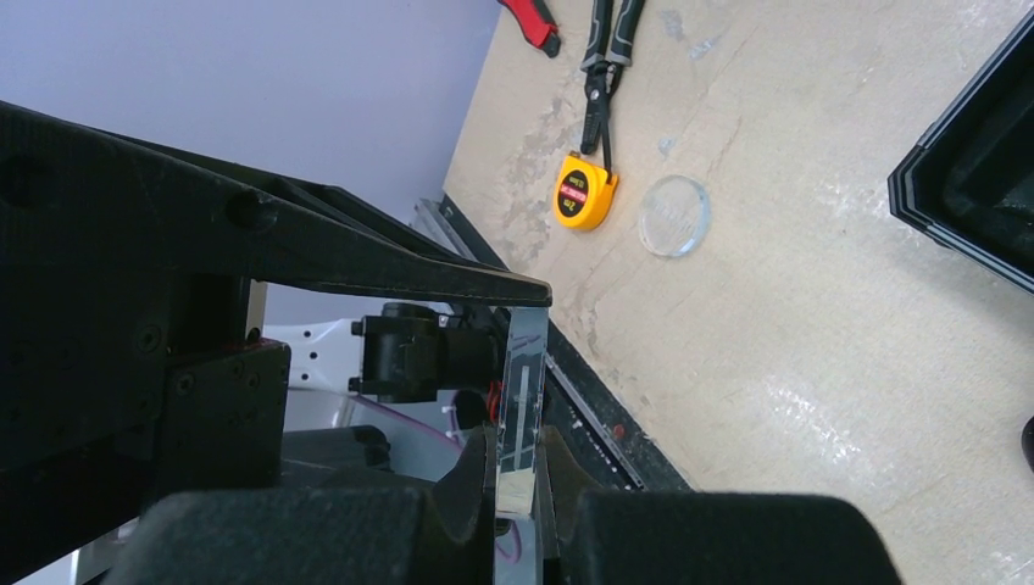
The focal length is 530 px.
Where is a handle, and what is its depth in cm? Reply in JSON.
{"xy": [618, 55], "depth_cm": 43.0}
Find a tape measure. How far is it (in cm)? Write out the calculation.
Location: (583, 195)
Opposite edges: (572, 229), (592, 165)
Span in the image = sqrt((592 - 572)^2 + (229 - 165)^2) = 67 px
Actual span ≈ 5.4 cm
Depth = focal length * actual span / span in the image = 530 * 5.4 / 67 = 42.7 cm
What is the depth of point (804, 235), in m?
0.302
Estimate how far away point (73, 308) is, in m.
0.098
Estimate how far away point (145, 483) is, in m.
0.125
